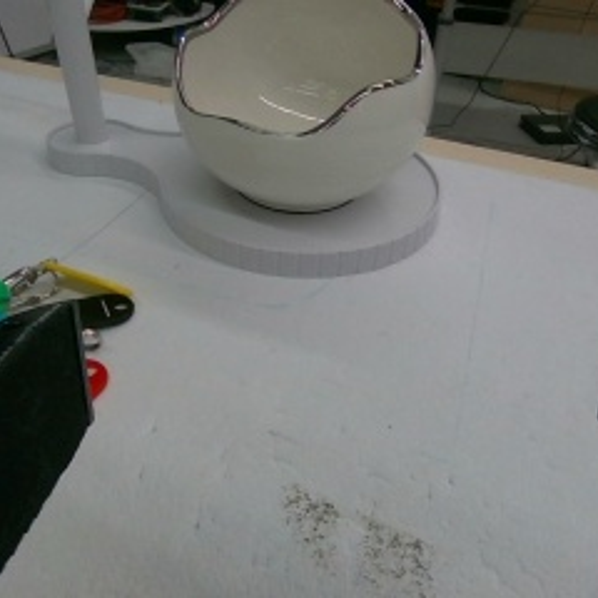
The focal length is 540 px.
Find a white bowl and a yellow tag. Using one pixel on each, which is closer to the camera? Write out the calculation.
White bowl: pixel (307, 73), depth: about 31.9 cm
Yellow tag: pixel (75, 275), depth: about 25.0 cm
Comparison: 25.0 < 31.9
Closer: yellow tag
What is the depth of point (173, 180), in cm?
31.4
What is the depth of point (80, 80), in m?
0.328
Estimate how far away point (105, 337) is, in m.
0.234
